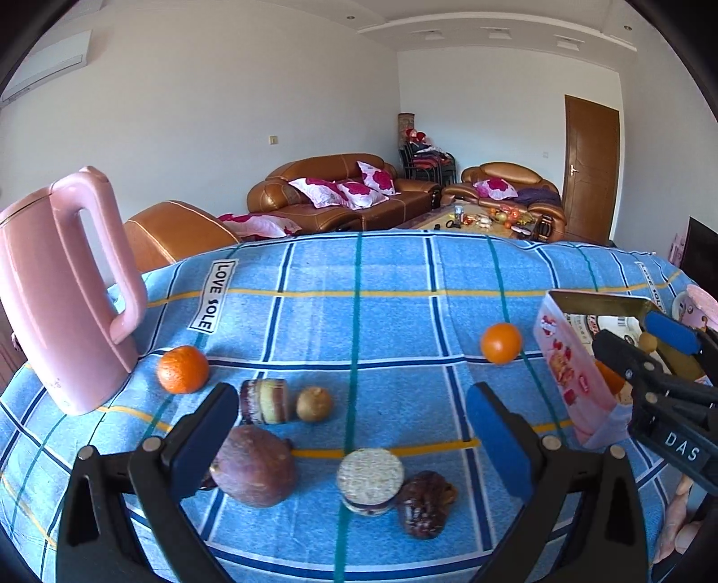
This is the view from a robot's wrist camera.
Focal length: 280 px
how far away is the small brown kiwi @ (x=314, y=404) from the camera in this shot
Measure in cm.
approx. 17.2 centimeters

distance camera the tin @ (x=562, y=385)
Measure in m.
approx. 0.169 meters

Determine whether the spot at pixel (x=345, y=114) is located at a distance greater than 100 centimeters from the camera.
yes

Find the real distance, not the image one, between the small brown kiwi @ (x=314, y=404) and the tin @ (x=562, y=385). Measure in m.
approx. 0.197 meters

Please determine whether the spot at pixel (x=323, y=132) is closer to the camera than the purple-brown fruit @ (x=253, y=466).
no

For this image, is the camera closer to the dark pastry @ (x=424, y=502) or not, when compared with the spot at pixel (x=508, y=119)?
yes

